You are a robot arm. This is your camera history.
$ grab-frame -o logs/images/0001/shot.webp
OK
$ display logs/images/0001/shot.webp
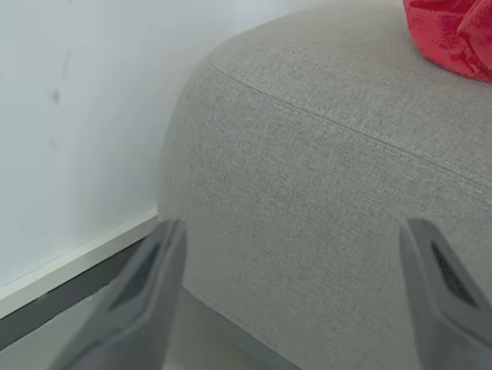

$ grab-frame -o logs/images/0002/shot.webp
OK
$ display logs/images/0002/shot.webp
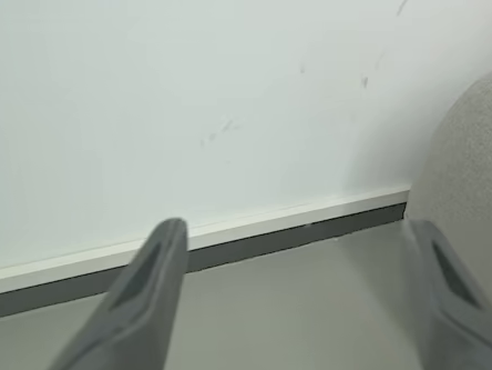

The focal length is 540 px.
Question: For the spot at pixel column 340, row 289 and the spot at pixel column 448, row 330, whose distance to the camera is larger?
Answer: spot at pixel column 340, row 289

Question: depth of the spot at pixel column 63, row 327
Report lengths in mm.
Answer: 637

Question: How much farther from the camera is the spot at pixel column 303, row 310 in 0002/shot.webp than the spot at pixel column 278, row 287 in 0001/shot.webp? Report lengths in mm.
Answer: 261

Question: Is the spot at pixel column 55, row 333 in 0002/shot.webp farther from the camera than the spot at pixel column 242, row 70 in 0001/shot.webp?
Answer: Yes

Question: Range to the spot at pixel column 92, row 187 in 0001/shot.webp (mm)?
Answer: 606

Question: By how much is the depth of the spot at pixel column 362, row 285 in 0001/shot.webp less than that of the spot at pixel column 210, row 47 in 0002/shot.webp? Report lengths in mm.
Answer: 197

